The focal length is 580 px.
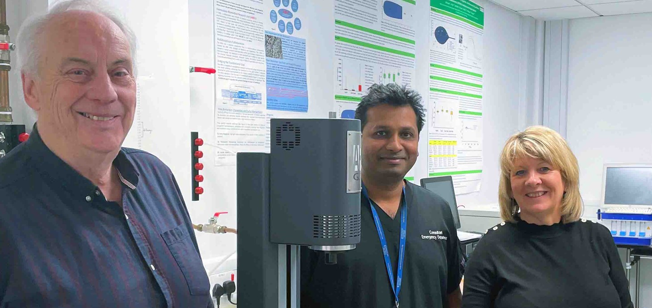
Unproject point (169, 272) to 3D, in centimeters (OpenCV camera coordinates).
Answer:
(-32, 24, 119)

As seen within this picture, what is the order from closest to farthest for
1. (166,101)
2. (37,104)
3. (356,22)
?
1. (37,104)
2. (166,101)
3. (356,22)

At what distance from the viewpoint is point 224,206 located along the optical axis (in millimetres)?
2383

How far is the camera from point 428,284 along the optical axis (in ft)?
5.39

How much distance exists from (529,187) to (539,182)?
3cm

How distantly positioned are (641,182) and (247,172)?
398cm

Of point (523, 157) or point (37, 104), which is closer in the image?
point (37, 104)

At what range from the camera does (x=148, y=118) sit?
68.2 inches

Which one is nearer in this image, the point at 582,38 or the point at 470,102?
the point at 470,102

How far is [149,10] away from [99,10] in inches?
24.4

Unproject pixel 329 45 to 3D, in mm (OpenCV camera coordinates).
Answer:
(17, -560, 2988)

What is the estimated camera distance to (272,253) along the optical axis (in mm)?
1178

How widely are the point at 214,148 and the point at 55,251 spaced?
135 centimetres

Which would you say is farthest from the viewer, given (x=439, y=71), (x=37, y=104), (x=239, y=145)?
(x=439, y=71)

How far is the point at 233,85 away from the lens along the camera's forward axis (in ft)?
7.95

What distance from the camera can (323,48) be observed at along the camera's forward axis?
116 inches

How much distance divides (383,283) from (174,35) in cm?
100

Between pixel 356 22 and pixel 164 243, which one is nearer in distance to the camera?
pixel 164 243

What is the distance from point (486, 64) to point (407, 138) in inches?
124

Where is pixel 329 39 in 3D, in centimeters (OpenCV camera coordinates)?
(2, -59, 299)

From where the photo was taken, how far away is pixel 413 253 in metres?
1.64

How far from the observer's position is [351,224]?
3.78 ft

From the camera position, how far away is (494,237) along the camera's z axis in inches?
71.1
